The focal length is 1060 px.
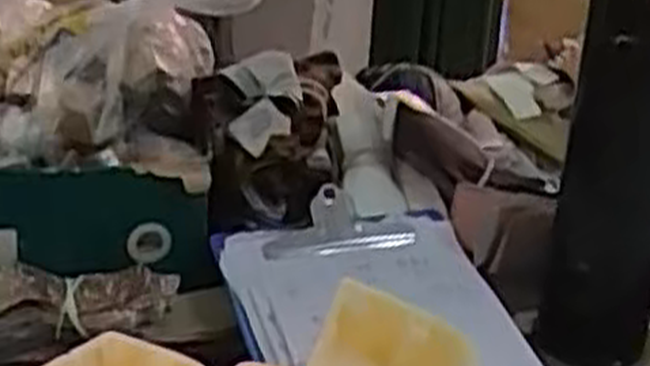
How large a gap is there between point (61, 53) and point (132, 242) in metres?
0.14

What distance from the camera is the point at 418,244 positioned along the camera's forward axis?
64.8cm

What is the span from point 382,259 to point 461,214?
0.06 m

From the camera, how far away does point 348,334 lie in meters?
0.38

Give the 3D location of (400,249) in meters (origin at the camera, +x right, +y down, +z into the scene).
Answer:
(0.046, 0.040, 0.644)

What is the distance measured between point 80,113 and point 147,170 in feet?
0.17

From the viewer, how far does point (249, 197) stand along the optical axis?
25.95 inches

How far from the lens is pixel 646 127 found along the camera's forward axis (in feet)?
1.98

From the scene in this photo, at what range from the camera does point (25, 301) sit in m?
0.57

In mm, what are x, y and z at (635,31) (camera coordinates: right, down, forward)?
(171, -83, 586)

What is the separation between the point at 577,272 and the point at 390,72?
0.29 metres

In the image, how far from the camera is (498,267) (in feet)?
2.15

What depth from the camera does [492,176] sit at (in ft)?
2.34

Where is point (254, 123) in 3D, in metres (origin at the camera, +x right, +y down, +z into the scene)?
(-0.044, -0.037, 0.659)

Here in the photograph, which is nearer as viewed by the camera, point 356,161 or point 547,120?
point 356,161

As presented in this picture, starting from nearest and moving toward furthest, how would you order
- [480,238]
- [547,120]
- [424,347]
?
[424,347]
[480,238]
[547,120]

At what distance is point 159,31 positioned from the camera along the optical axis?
28.04 inches

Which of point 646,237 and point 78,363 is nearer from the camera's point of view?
point 78,363

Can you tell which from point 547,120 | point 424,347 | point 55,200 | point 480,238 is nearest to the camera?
point 424,347

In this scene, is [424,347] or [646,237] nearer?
[424,347]

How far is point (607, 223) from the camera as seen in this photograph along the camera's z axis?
0.61 meters

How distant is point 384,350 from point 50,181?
27.4 centimetres
